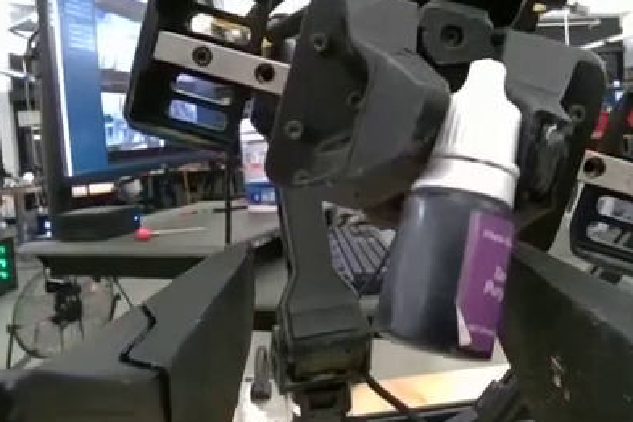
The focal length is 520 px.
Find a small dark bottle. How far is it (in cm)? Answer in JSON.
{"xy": [440, 298], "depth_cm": 7.6}
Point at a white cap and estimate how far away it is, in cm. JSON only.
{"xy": [480, 132], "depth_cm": 8.4}
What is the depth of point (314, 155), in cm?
15.1
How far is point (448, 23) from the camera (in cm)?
16.0
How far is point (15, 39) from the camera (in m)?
4.935
